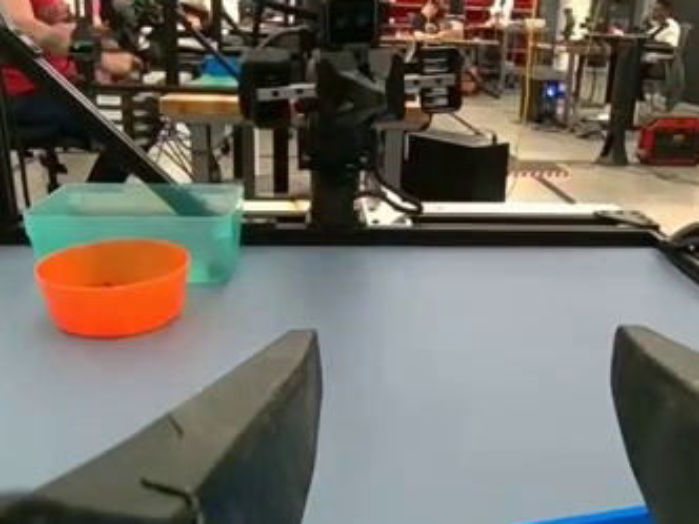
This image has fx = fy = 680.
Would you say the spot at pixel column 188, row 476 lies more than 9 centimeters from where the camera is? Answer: No
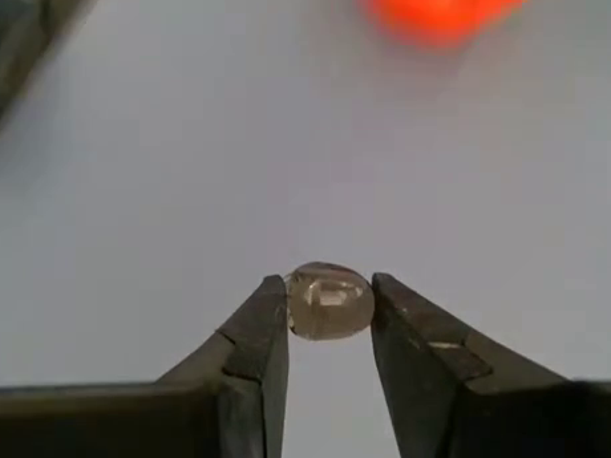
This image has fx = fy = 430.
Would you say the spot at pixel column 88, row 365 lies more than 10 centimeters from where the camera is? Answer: Yes
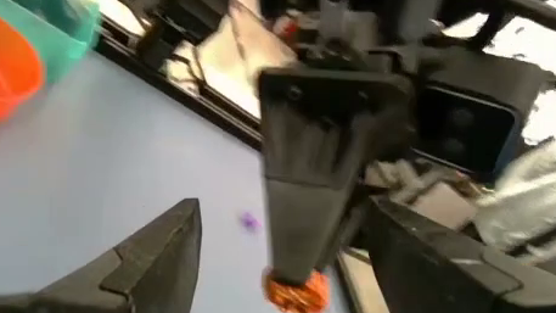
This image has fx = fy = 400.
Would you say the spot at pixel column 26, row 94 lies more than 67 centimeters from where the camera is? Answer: No
